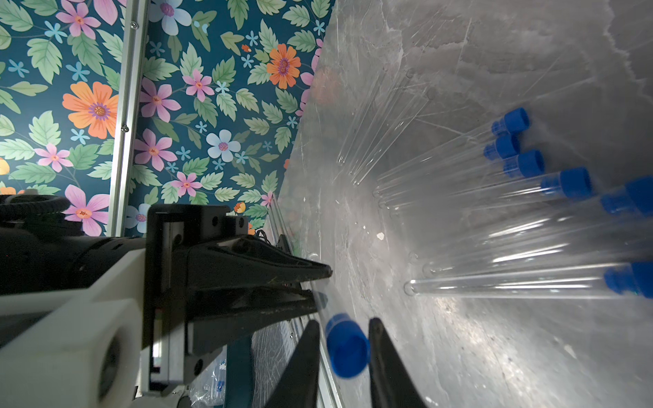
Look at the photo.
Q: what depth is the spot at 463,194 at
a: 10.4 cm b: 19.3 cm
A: b
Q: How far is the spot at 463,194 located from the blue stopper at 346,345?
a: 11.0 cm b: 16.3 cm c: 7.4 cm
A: b
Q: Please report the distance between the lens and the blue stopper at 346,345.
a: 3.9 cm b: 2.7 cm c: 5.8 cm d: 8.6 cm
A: d
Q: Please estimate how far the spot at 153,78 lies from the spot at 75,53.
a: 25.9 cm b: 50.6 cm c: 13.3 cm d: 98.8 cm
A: c
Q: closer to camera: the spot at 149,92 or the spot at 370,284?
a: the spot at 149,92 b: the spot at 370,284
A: b
